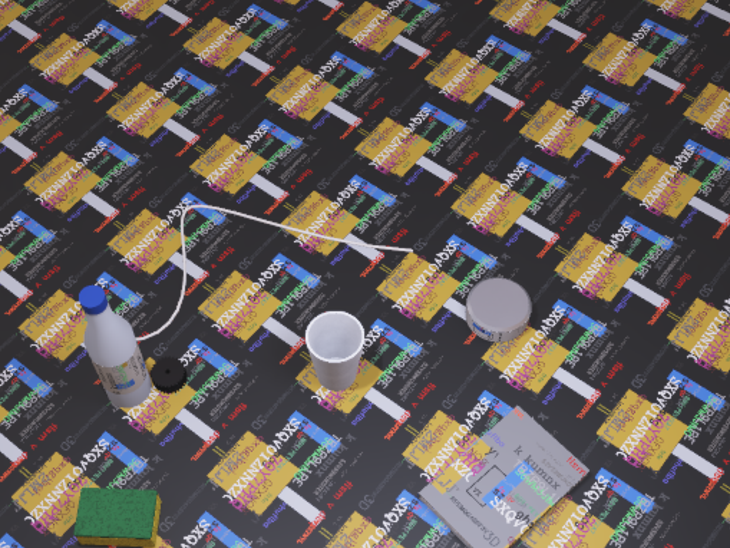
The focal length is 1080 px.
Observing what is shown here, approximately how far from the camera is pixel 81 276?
1.507 metres

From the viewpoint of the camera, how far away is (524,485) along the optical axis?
1326 millimetres

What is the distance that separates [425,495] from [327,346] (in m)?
0.233

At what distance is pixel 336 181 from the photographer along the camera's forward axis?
62.87 inches

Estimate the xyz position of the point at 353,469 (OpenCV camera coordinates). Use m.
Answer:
(-0.014, 0.246, 1.352)

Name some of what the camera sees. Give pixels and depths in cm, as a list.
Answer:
- cup [334,345]: 141.2 cm
- sponge [118,517]: 127.9 cm
- gear [168,375]: 140.1 cm

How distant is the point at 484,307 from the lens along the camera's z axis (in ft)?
4.725

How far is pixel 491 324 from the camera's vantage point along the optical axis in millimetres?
1426

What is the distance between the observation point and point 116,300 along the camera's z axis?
4.874ft

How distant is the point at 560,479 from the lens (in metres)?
1.331

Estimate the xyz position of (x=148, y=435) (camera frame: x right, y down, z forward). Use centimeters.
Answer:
(-27.9, 20.8, 137.6)

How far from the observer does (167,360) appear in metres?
1.412
